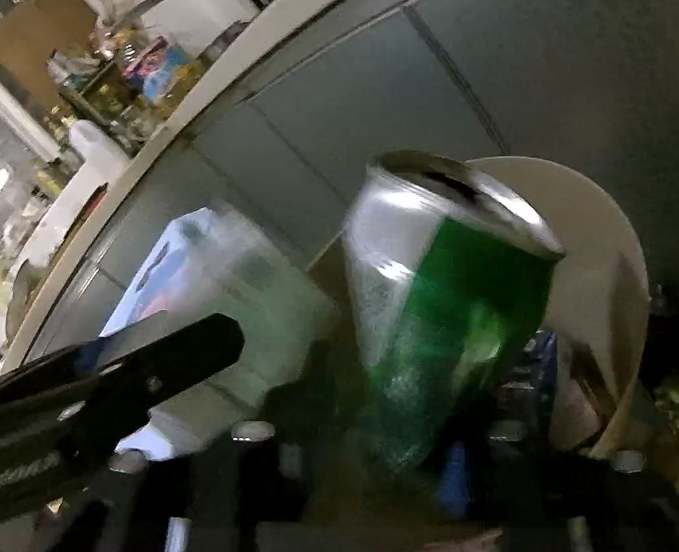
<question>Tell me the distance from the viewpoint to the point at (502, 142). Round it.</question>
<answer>approximately 15 in</answer>
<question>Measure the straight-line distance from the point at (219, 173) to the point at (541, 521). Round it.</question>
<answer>approximately 40 in</answer>
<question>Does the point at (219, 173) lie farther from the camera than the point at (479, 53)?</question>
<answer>yes</answer>
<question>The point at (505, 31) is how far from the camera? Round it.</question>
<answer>approximately 11 in</answer>
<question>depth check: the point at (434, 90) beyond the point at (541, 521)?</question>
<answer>yes</answer>
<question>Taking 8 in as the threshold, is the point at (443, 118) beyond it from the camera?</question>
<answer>yes</answer>
